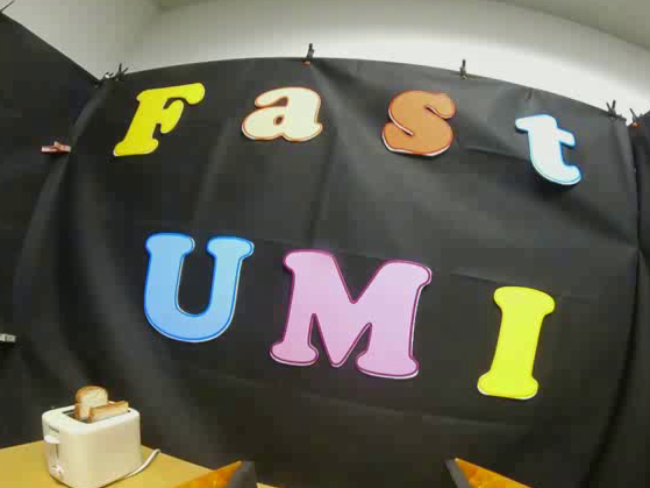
- How do point (508, 206) and point (379, 76) compare, which is closer to the camera?
- Point (508, 206).
- Distance of point (461, 225) from the lens? No need to be exact.
- ~87 centimetres.
- how far apart point (130, 181) and point (379, 76)
No need to be exact.
- ~85 centimetres.
- What is the direct line distance between point (508, 206) and point (270, 390)? No need to be exact.
- ~77 centimetres.
- Given point (572, 305) and point (130, 181), return the one farther from the camera.
- Point (130, 181).
- distance from camera to point (604, 204)? No need to be exact.
- ~83 centimetres.
- what depth is point (270, 390) at
No need to be exact.
- ~81 centimetres.
